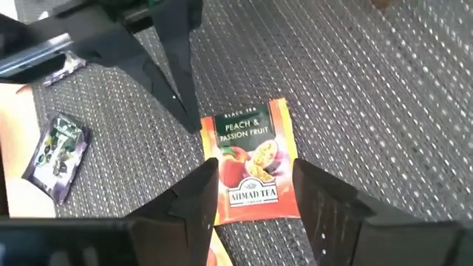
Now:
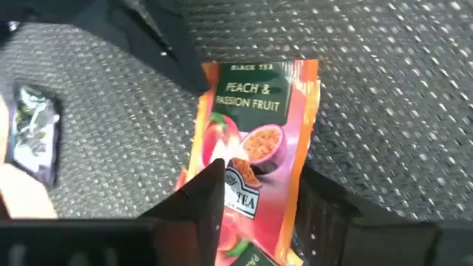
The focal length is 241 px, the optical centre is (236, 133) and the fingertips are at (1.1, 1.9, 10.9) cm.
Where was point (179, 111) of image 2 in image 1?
[186, 151]
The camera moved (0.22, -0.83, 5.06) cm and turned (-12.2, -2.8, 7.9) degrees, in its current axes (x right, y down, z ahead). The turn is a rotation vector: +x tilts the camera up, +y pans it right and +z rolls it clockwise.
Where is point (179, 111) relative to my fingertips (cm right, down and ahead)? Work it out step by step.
Same point in image 1: (186, 151)
Lens distortion: small
Corrected for the turn = (186, 151) rotated by (12.2, 2.8, -7.9) degrees = (197, 106)
Shift in x = 197 − 179 = 18 px
Pixels from centre = 197 − 236 = -39 px
Depth = (focal length × move right − pixels from centre × move ahead) / shift = (241 × 0.22 − (-39) × 5.06) / 18 = (53.02 − (-197.34)) / 18 = 250.36 / 18 = 13.9 cm
Right of the camera = (x − centre x) × depth / focal length = (179 − 236) × 13.9 / 241 = -3.3 cm
Down from the camera = (y − centre y) × depth / focal length = (111 − 133) × 13.9 / 241 = -1.3 cm
From the fingertips = (right, down, depth) − fingertips = (-3.3, -1.3, 13.9) − (1.1, 1.9, 10.9) = (-4.4, -3.2, 3.0) cm
Between the fingers? no
